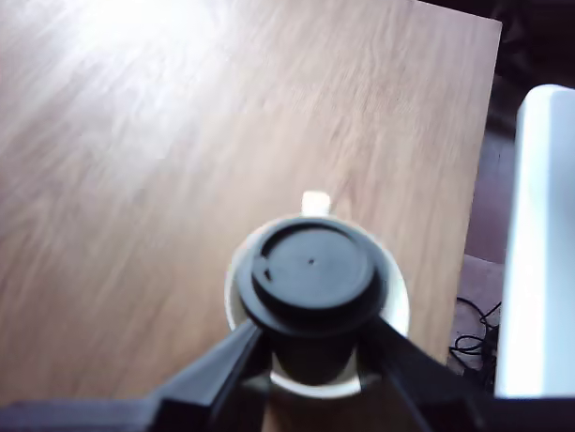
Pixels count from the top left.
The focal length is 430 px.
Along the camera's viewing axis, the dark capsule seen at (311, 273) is 9.5 cm out.
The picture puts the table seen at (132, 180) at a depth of 31.3 cm.
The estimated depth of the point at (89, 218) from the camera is 29.6 cm.
